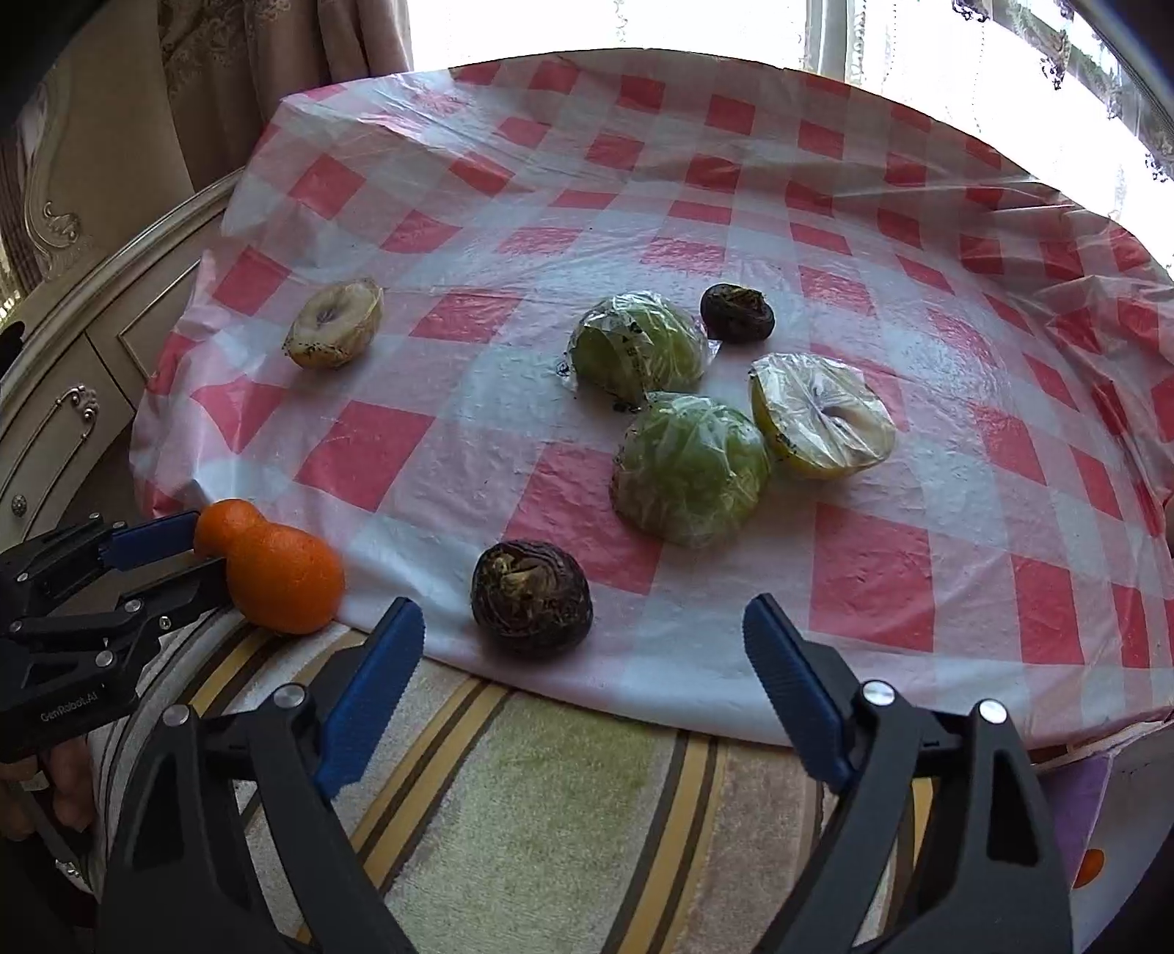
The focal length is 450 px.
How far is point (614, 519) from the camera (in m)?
0.168
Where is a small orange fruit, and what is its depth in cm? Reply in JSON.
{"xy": [221, 521], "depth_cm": 13.8}
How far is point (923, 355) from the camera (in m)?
0.226
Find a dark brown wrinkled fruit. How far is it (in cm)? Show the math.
Location: (532, 597)
Opposite edges: (471, 598), (590, 598)
Size in the image = 590 − 471 = 119 px
Real size ≈ 3.7 cm
Depth = focal length × real size / size in the image = 450 × 3.7 / 119 = 14.0 cm
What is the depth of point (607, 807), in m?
0.096
